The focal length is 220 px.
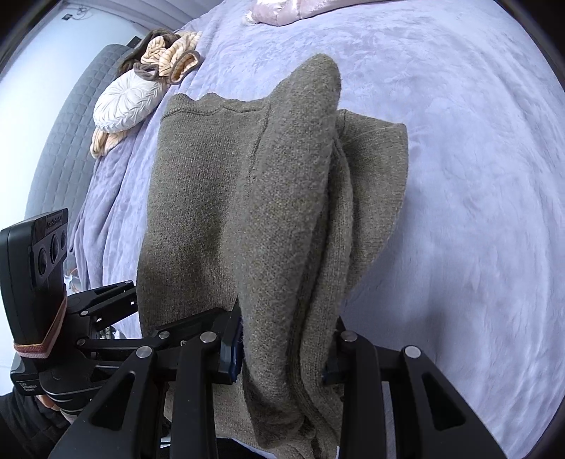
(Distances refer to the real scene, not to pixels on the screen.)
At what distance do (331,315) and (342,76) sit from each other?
29.0 centimetres

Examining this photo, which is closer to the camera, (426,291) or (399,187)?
(399,187)

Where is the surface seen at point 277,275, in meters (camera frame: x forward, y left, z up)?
(0.072, 0.000, -0.012)

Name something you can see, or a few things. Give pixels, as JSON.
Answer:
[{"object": "pink garment", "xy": [303, 9]}, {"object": "sweater", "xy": [219, 197]}, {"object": "grey quilted headboard", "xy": [59, 141]}]

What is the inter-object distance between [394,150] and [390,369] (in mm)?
111

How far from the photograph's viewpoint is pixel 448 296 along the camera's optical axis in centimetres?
14.2

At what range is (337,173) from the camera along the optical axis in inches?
3.39

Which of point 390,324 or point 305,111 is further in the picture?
point 390,324

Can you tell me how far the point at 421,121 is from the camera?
166 mm

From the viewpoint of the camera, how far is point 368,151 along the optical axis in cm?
11.0

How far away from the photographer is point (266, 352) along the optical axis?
7.4 centimetres

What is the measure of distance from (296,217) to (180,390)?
67mm

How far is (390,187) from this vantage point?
103 millimetres

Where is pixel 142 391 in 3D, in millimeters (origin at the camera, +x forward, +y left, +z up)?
(46, 43, -48)

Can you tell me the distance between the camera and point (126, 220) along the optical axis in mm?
536

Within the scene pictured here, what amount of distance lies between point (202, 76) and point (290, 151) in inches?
23.62

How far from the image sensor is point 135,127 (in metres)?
0.66

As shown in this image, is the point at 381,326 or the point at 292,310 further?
the point at 381,326
